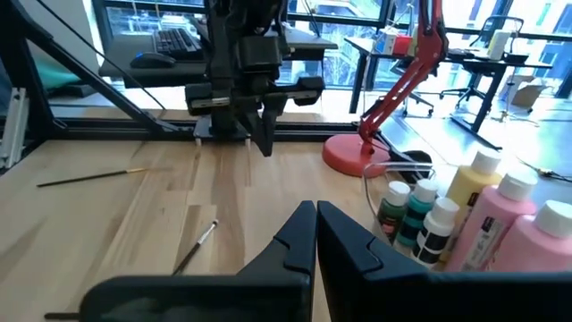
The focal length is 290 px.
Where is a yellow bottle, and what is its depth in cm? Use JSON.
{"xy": [477, 175], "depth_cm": 33.5}
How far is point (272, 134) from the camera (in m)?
0.37
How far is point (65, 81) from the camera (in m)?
2.96
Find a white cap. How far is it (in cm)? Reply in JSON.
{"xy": [552, 220], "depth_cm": 24.7}
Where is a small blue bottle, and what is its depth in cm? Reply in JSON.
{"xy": [422, 198], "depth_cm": 37.9}
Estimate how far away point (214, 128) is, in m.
0.65
